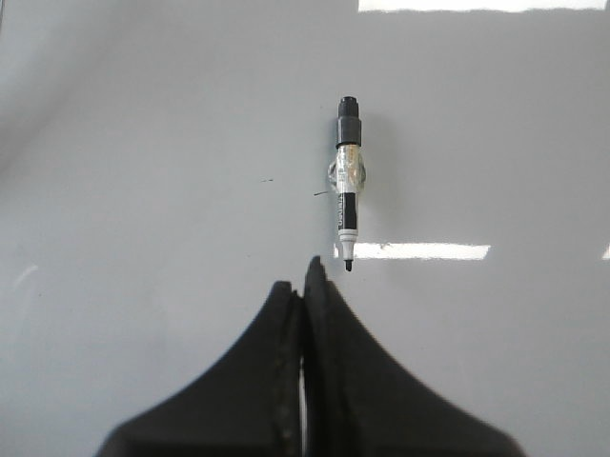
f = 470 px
Right now, the marker at (x=348, y=182) is twenty-four centimetres from the gripper tips.
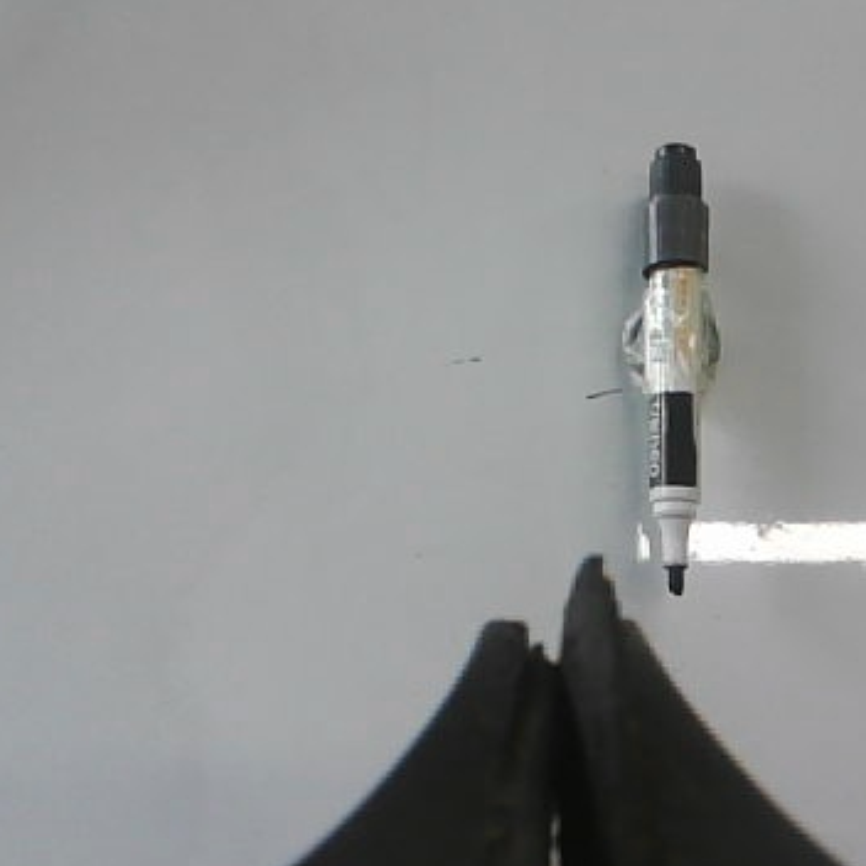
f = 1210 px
Right now, the marker at (x=672, y=362) is twenty-four centimetres from the gripper tips.
